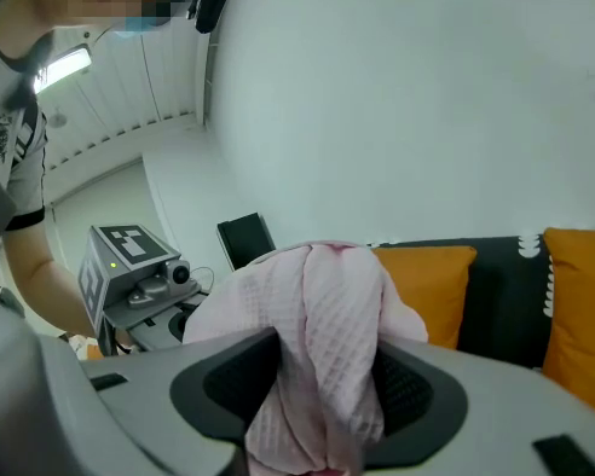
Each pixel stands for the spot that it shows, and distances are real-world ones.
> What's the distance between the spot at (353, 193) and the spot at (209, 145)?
Roughly 253.0 centimetres
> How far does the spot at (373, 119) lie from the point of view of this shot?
Roughly 48.4 centimetres
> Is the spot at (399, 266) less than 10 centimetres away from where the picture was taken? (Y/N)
N
